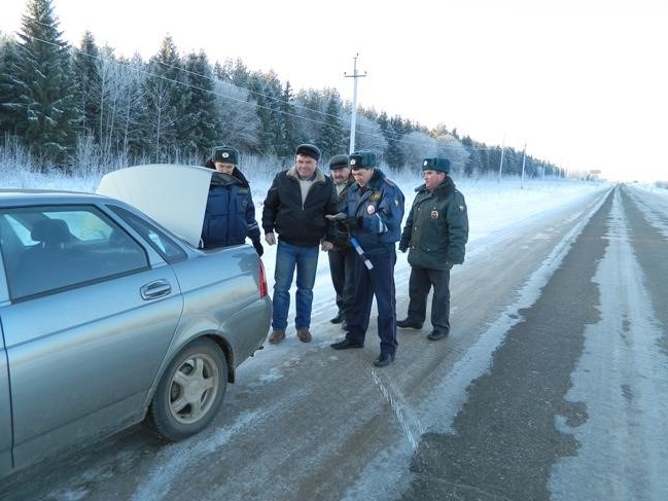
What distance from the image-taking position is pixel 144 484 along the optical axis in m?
2.55

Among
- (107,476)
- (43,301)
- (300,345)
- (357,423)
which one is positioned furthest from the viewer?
(300,345)

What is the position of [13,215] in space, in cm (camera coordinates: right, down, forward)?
(-154, -17, 226)

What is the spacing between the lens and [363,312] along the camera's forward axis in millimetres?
4782

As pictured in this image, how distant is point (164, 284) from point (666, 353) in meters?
4.89

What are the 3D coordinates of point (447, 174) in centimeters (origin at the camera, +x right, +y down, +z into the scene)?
(124, -83, 511)

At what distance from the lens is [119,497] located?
244 cm

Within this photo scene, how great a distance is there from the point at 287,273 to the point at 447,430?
2371mm

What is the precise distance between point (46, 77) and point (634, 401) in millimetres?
32762

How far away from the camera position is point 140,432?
305 cm

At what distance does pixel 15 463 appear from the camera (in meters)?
2.06

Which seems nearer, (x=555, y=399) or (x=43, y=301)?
(x=43, y=301)

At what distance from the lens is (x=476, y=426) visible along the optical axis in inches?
129

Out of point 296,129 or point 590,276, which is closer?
point 590,276

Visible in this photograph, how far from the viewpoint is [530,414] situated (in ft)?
11.4

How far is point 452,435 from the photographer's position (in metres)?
3.14

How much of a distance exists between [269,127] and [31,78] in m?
22.1

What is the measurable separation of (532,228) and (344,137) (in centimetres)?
4405

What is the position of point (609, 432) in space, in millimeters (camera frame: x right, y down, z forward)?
(1893, 1249, 3228)

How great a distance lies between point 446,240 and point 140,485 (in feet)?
12.3

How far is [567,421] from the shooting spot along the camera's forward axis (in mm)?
3382

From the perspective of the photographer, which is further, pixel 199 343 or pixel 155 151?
pixel 155 151

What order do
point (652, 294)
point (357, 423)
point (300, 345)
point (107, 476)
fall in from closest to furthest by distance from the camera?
point (107, 476) < point (357, 423) < point (300, 345) < point (652, 294)
